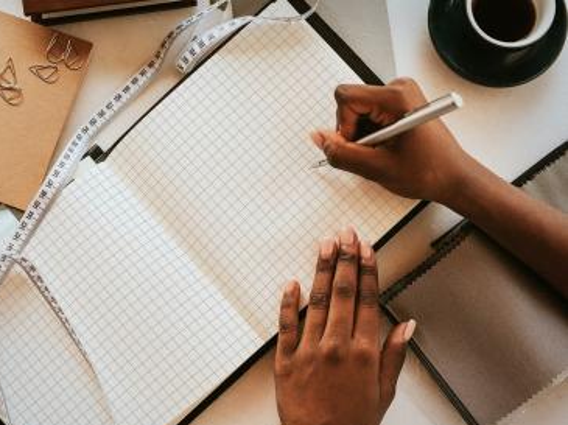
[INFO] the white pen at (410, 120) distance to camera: 1006 millimetres
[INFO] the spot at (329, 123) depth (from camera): 1145 millimetres
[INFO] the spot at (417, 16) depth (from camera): 1188 millimetres
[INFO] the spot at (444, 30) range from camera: 1158 millimetres
